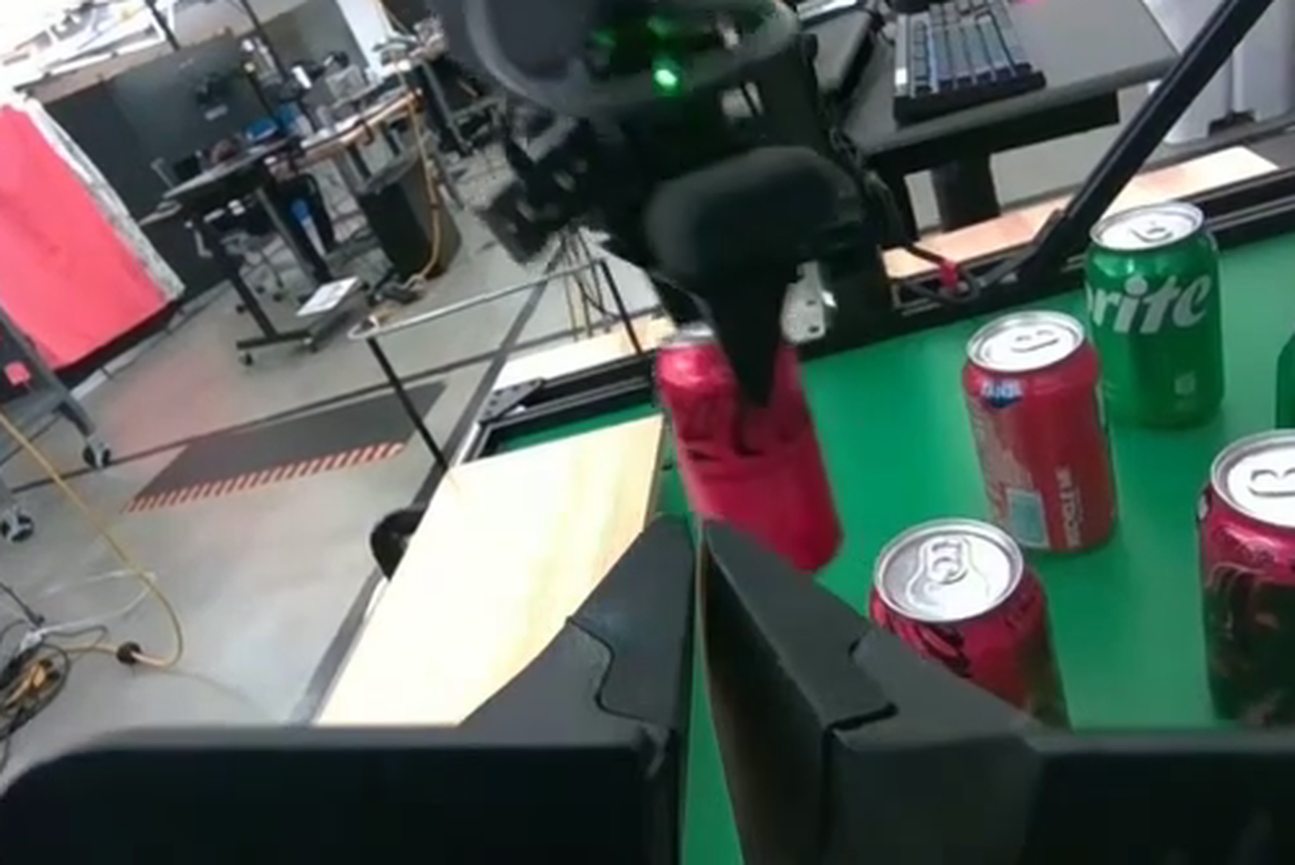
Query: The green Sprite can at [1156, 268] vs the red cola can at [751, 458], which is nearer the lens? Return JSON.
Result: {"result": "red cola can"}
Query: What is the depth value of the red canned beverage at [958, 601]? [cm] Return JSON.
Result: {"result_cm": 30.3}
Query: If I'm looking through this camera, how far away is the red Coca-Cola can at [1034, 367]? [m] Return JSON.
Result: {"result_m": 0.404}
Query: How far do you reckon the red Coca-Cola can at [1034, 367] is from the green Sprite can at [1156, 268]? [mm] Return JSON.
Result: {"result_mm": 120}
